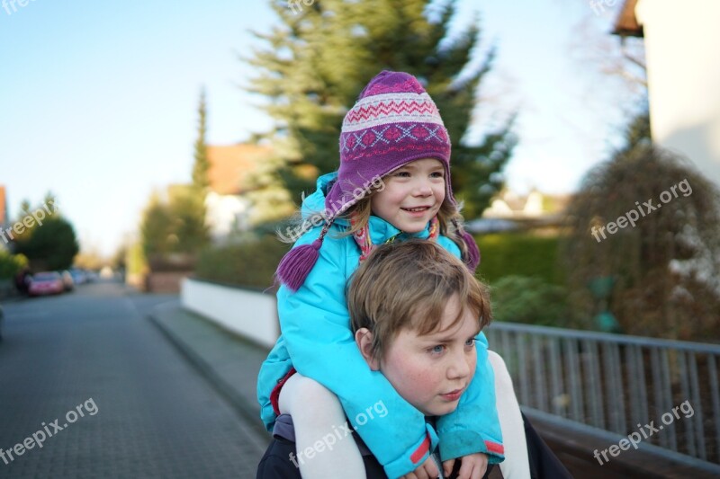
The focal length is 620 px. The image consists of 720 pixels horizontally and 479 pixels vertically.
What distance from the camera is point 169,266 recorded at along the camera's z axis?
41.4 metres

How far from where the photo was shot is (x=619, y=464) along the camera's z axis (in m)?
3.71

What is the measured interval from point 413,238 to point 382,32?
1233cm

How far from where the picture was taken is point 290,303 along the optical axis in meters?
1.96

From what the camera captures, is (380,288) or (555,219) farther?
(555,219)

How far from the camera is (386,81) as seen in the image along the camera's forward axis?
7.04ft

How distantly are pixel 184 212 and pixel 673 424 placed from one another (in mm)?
44377

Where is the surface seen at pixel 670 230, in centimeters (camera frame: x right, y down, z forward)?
(285, -8, 568)

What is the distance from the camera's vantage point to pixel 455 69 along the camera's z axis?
47.1ft

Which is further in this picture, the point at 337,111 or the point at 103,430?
the point at 337,111

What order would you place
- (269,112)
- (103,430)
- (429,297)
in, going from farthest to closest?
1. (269,112)
2. (103,430)
3. (429,297)

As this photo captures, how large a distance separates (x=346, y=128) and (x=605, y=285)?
14.7 ft

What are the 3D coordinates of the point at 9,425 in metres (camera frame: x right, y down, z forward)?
(-3.80, 2.02, 6.69)

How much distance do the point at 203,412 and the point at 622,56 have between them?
19.0 metres

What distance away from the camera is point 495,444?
1.77 meters

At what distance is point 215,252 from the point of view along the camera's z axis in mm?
20703

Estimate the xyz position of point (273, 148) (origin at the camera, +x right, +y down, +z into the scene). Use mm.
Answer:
(-2554, -2673, 18172)

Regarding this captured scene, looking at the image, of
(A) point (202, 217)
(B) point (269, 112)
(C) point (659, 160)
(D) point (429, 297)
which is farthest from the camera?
(A) point (202, 217)

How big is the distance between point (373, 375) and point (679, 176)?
4785 mm

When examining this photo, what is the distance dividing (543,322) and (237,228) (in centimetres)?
1706

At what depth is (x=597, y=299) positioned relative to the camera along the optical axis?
5.98 metres

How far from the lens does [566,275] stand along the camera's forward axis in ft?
21.0

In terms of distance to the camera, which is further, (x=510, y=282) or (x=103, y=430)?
(x=510, y=282)
